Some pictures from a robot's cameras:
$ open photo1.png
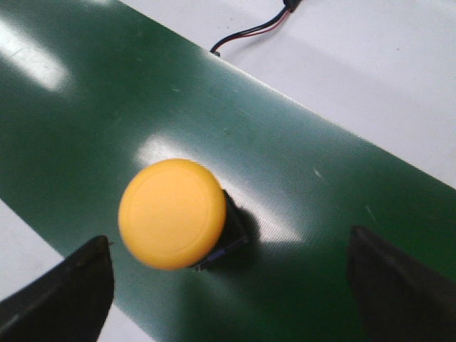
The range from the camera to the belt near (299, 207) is 187 millimeters.
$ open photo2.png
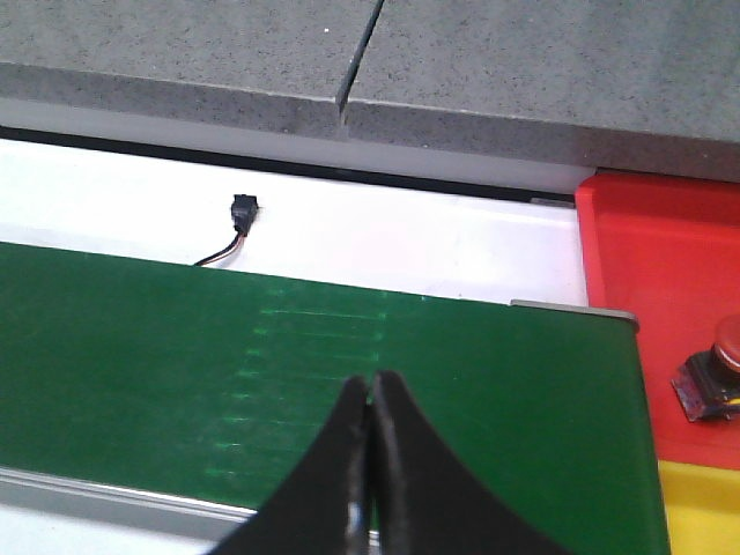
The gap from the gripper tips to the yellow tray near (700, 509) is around 325 millimeters.
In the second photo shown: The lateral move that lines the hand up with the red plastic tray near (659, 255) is 240 millimeters right.
